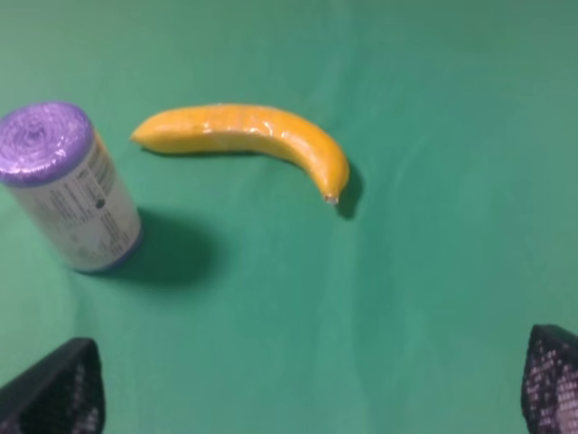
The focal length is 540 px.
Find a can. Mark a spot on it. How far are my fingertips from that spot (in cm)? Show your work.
Where the fingertips would meet: at (307, 360), depth ≈ 12.0 cm
Can: at (68, 187), depth ≈ 32.3 cm
Forward = object depth − fingertip depth = 32.3 − 12.0 = 20.3 cm
Right of the fingertips ≈ -13.3 cm
Down from the fingertips ≈ -5.0 cm
Distance = √(forward² + right² + down²) = √(20.3² + (-13.3)² + (-5.0)²) = 24.8 cm
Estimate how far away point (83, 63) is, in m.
0.528
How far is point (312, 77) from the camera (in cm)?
50.4
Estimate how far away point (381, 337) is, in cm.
36.1
